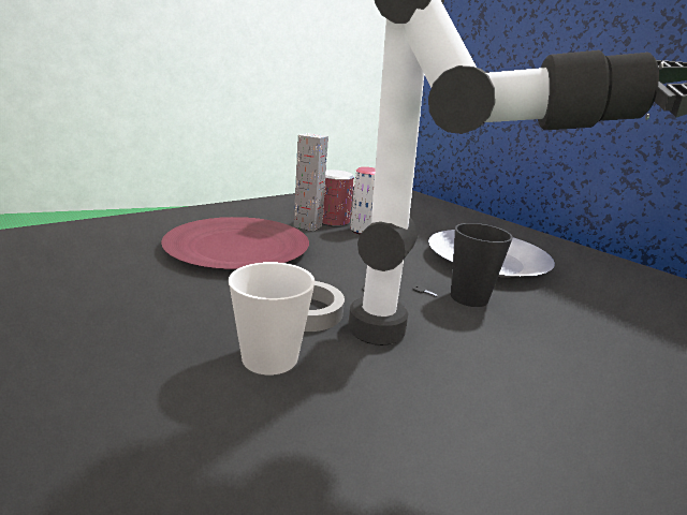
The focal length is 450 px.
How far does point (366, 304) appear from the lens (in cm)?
57.4

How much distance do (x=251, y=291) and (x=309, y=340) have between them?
101mm

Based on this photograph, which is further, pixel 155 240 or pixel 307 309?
pixel 155 240

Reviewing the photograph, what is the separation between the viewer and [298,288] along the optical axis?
1.723 feet

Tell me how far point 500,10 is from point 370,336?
2.938 feet

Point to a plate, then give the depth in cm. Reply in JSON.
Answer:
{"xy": [234, 241], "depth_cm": 84.0}

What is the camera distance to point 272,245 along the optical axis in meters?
0.84

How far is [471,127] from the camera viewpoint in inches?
16.06

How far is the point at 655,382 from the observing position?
1.801ft

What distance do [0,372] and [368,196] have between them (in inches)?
25.62

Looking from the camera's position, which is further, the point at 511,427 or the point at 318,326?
the point at 318,326

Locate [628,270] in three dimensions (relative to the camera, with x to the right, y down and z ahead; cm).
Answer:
(56.1, 2.6, 89.0)

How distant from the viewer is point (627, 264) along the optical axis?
92.3 cm

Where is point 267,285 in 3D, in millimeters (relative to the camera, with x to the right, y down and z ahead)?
(-89, 34, 534)

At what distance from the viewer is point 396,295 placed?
56.8 centimetres

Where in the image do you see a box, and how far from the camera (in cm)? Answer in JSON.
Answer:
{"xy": [310, 180], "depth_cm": 90.5}

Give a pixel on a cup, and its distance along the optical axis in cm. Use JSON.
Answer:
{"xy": [477, 262], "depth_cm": 65.5}

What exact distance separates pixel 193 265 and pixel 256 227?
193 millimetres

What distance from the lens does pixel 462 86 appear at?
0.40m

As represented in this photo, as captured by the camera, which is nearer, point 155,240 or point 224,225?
point 155,240
